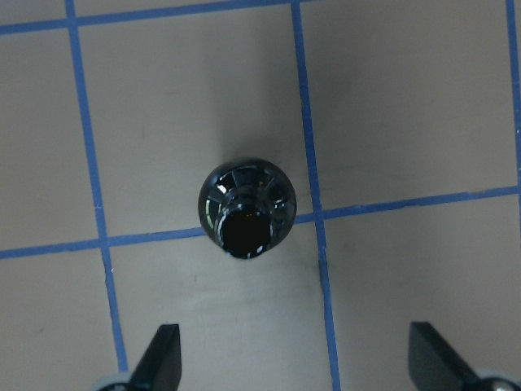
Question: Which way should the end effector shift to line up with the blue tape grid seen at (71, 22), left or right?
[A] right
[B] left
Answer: B

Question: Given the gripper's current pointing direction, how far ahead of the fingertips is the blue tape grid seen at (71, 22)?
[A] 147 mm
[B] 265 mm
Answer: B

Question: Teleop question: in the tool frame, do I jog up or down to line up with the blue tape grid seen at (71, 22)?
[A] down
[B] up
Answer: B

